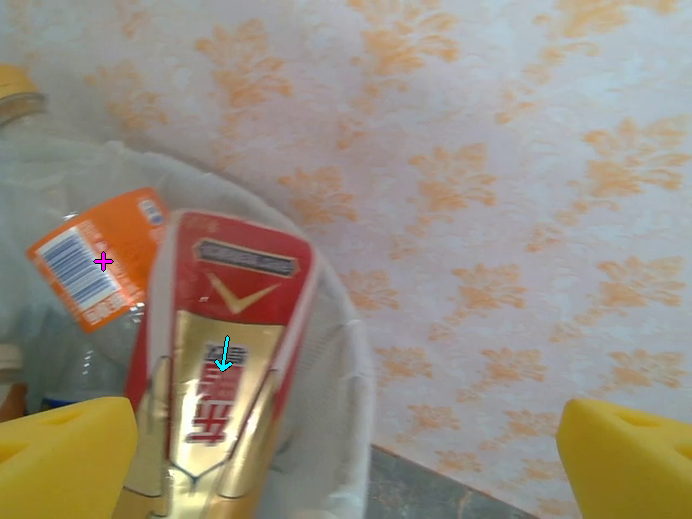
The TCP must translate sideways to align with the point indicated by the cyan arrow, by 4.4 cm to the left.
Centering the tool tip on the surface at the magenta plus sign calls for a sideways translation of 11.2 cm to the left.
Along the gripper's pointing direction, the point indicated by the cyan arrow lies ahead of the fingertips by 4.8 cm.
